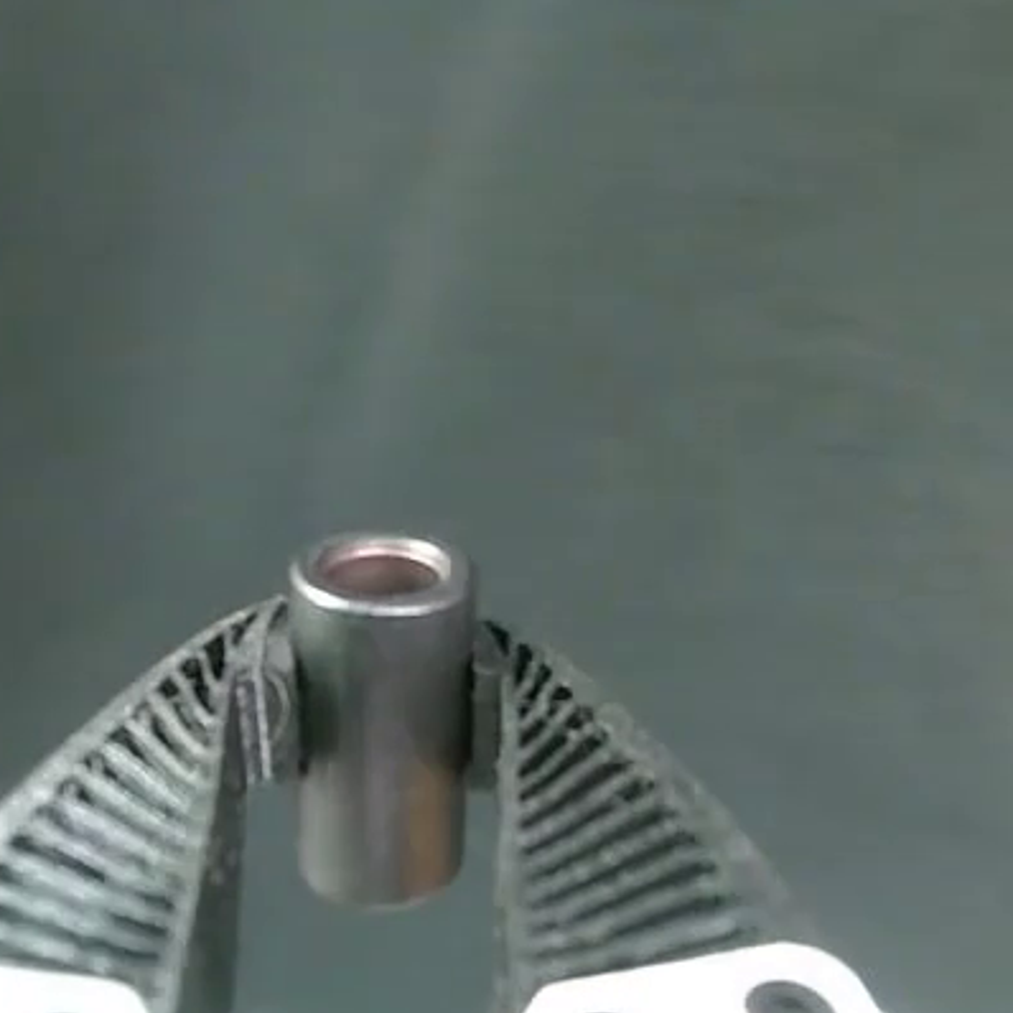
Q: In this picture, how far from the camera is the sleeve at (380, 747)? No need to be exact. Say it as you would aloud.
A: twelve centimetres
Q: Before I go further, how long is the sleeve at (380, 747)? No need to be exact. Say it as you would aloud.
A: four centimetres
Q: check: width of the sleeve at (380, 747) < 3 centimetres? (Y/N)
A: Y
